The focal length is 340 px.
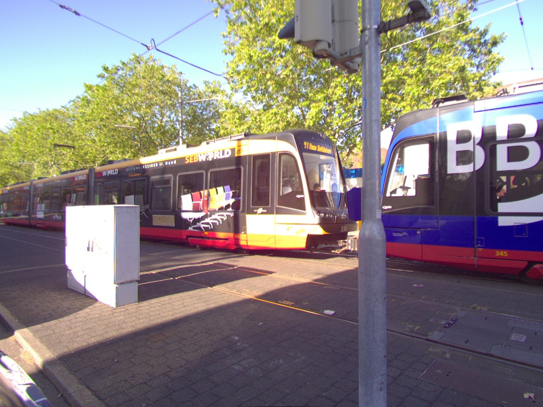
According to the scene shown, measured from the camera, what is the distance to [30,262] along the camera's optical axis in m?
9.16

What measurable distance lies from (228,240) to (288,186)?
2.56m

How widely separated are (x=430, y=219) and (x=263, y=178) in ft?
13.6

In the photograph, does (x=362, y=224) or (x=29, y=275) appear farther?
(x=362, y=224)

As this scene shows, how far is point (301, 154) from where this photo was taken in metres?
9.96

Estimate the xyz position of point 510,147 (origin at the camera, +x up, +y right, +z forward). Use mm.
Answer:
(925, 4042, 5597)

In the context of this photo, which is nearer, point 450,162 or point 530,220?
point 530,220

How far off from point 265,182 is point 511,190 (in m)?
5.27

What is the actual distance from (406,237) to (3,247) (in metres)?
14.4

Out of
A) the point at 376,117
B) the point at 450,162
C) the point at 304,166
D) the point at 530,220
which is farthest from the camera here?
the point at 304,166

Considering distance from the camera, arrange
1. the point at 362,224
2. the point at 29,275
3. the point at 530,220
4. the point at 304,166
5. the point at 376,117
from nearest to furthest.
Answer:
the point at 376,117
the point at 530,220
the point at 29,275
the point at 362,224
the point at 304,166

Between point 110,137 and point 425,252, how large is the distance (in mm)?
28371

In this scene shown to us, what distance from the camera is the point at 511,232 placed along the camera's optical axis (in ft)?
18.3

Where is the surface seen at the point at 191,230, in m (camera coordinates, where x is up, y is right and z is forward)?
(-0.83, -2.52, 10.73)

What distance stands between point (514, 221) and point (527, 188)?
564 millimetres

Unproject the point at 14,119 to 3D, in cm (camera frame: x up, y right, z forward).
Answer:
(1470, -4604, 6211)

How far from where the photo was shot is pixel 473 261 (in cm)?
602

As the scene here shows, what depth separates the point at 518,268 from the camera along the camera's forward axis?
219 inches

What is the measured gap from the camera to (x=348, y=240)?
28.1ft

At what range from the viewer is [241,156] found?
9.58m

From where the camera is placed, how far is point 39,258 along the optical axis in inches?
388

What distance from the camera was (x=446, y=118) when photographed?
6246mm

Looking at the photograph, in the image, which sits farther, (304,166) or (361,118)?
(304,166)
